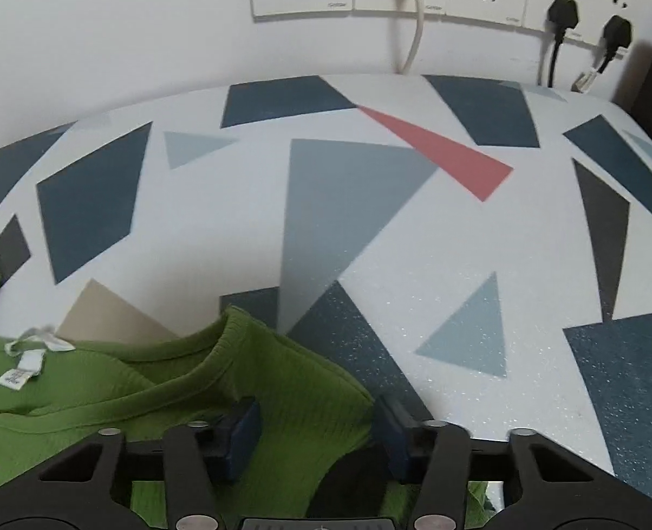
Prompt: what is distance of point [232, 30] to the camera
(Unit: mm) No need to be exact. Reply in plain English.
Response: Roughly 316 millimeters from the viewpoint.

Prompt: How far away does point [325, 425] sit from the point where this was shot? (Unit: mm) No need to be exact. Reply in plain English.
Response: 136 millimeters.

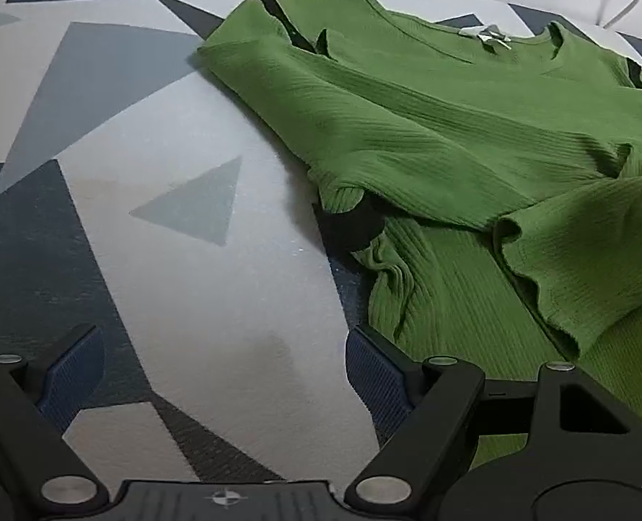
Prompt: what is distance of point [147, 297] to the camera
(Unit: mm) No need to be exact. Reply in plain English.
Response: Roughly 203 millimeters from the viewpoint.

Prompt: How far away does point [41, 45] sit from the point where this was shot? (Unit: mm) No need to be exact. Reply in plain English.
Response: 284 millimeters.

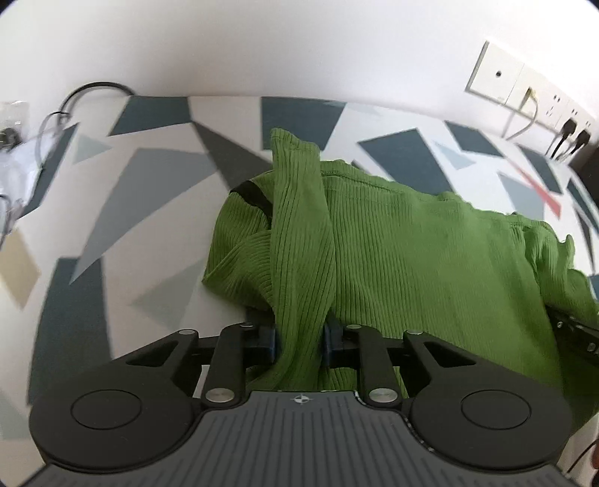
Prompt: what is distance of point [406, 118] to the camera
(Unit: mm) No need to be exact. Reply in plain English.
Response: Roughly 332 millimeters from the viewpoint.

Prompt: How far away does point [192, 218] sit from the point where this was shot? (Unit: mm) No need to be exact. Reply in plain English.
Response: 210 millimeters.

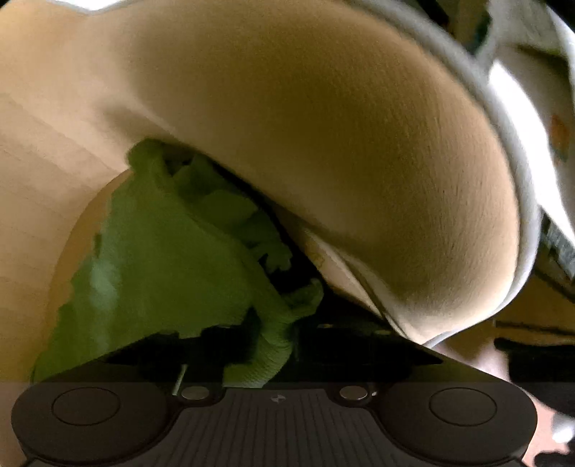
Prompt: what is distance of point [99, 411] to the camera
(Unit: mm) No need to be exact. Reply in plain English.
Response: Roughly 44 millimeters from the viewpoint.

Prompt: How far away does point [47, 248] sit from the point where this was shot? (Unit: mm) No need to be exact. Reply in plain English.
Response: 278 millimeters.

